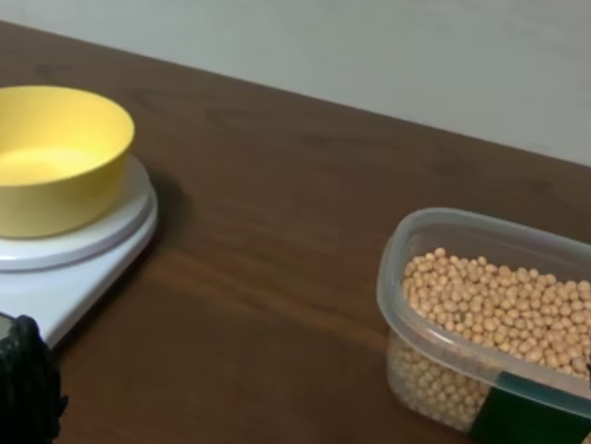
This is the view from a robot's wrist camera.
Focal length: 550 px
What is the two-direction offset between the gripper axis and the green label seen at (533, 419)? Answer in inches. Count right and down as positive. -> +4, +5
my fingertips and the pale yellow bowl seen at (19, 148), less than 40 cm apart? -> yes
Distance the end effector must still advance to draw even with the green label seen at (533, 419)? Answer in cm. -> 10
